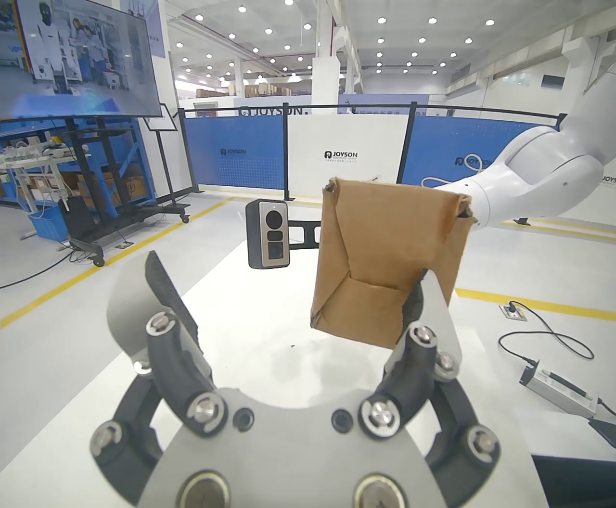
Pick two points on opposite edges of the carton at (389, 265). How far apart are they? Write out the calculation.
True size ≈ 7.3 cm
Edges: (318, 258), (457, 273)
Size in the image = √((457 - 318)² + (273 - 258)²) = 140 px
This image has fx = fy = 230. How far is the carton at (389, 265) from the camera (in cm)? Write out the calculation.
Distance = focal length · true size / size in the image = 230 · 7.3 / 140 = 12.0 cm
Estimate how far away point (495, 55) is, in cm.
437.3
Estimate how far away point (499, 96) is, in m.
4.342
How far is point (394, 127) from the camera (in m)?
2.425
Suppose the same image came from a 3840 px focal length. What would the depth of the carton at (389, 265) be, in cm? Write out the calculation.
Distance = focal length · true size / size in the image = 3840 · 7.3 / 140 = 200.2 cm
